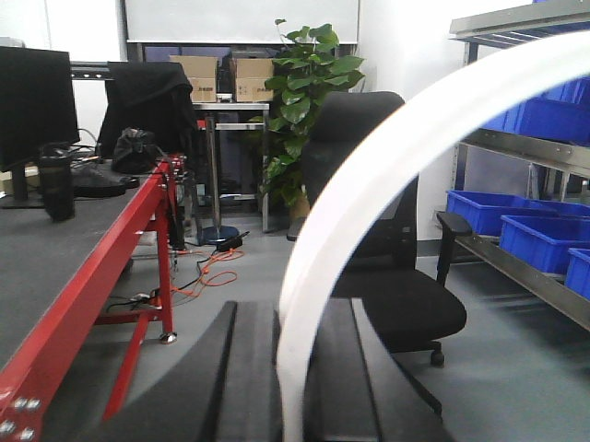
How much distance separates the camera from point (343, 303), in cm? 10.6 centimeters
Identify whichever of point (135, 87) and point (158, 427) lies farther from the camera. point (135, 87)
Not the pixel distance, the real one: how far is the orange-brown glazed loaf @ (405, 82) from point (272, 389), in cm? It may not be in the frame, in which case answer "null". null
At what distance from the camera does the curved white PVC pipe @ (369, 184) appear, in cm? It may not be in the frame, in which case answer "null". 7.9 centimeters
